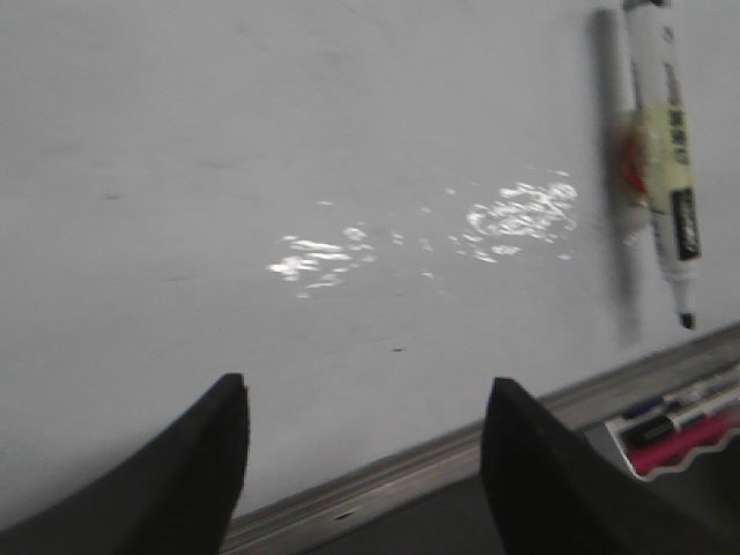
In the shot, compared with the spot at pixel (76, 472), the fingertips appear higher.
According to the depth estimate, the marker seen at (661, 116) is 22 centimeters from the camera.
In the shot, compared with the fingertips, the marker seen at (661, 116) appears higher.
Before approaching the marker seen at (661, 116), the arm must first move 11 centimeters right and 4 centimeters up.
